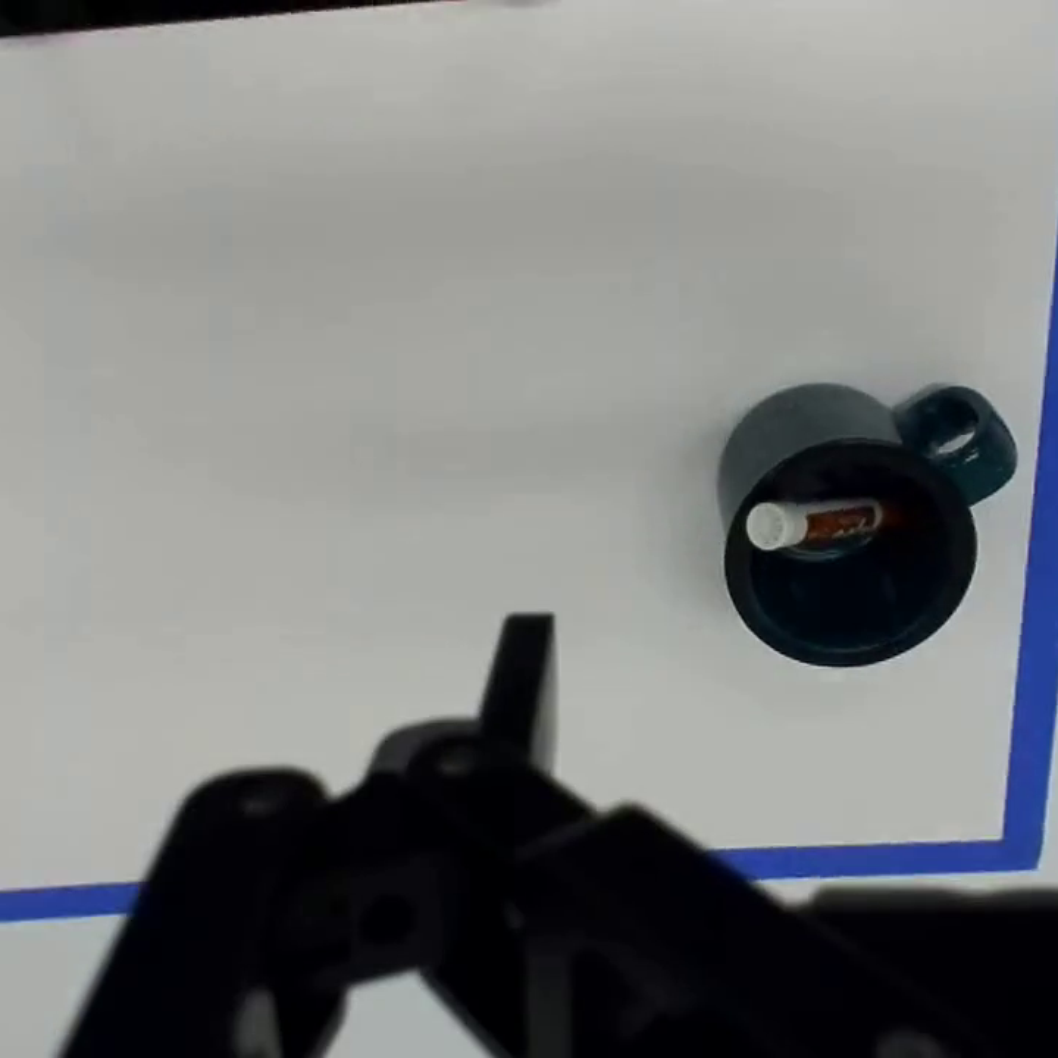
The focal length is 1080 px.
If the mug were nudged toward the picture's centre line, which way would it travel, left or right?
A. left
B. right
A
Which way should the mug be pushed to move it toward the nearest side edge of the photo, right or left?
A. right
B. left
A
